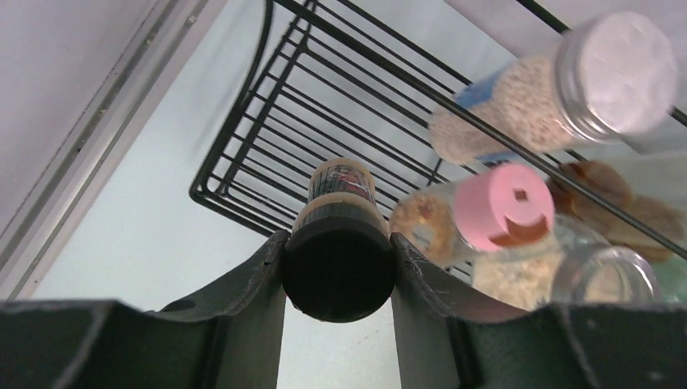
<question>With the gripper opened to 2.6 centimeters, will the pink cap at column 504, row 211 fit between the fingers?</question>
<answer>No.</answer>
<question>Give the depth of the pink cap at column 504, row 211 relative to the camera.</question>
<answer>Roughly 0.191 meters.</answer>
